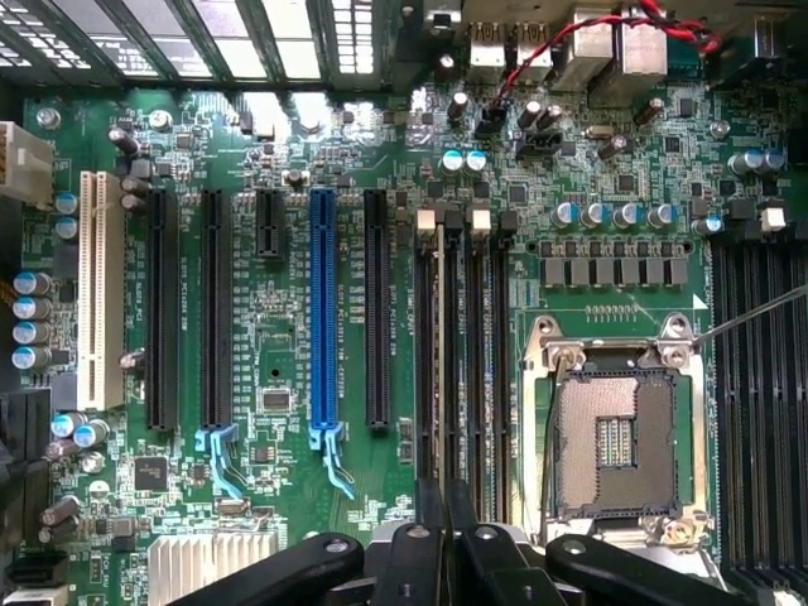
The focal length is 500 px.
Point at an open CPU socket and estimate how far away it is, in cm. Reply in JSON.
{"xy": [619, 436], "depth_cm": 20.1}
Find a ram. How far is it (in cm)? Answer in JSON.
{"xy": [438, 404], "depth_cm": 19.4}
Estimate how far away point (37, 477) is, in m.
0.178
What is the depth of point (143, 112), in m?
0.195
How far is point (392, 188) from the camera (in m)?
0.201
